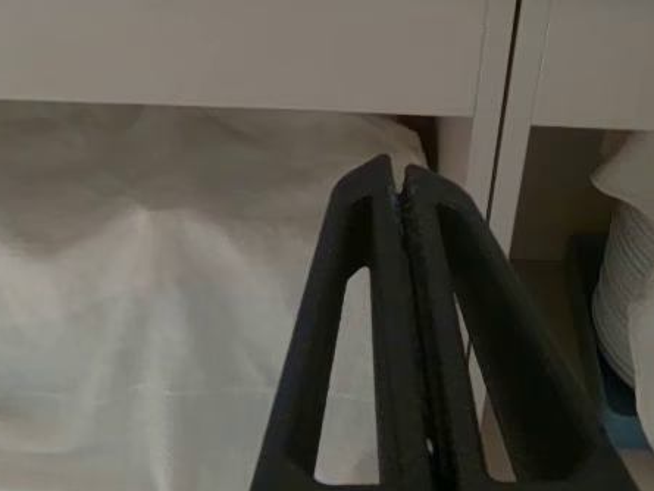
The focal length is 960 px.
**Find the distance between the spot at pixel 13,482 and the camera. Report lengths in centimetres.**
That's 80.5 centimetres.

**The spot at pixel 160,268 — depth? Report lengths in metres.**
Roughly 0.760 metres.

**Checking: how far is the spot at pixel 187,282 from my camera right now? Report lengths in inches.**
About 30.1 inches from the camera.

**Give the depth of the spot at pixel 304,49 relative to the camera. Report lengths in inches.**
It's about 20.7 inches away.

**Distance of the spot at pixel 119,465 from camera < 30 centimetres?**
nope

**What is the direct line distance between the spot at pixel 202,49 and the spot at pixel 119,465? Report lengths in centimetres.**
About 41.2 centimetres apart.

